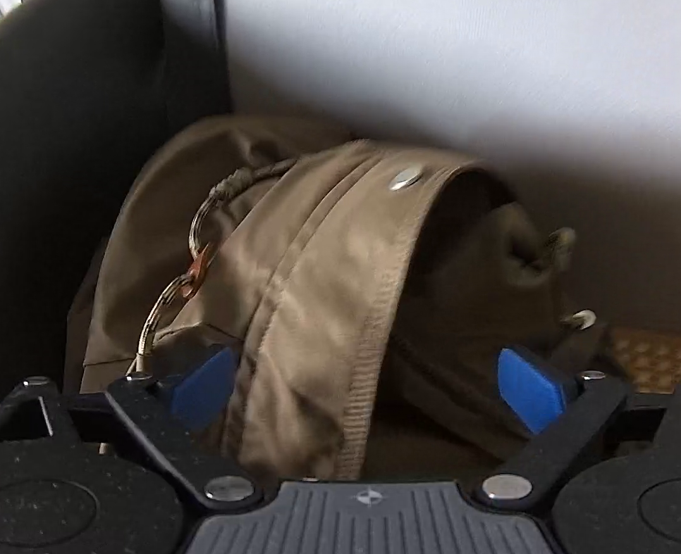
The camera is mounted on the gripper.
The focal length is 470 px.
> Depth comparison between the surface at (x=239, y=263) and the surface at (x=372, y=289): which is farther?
the surface at (x=239, y=263)
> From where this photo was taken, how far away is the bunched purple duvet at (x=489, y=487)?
not found
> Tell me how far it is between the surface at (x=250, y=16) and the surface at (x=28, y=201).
roughly 21.6 cm
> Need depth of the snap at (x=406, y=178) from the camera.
roughly 17.2 cm
